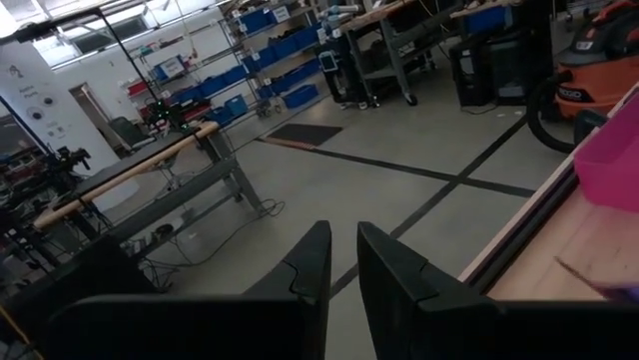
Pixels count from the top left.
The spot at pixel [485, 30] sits 274 centimetres from the camera.
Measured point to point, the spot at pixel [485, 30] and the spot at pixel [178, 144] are 267 centimetres apart.
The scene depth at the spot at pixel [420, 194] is 209 centimetres.
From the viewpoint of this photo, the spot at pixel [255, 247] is 233 centimetres away.
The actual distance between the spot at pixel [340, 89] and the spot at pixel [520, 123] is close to 243 centimetres.
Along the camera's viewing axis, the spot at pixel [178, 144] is 226 centimetres out.
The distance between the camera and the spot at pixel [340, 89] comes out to 428 centimetres.
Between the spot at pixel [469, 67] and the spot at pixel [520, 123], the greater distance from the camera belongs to the spot at pixel [469, 67].
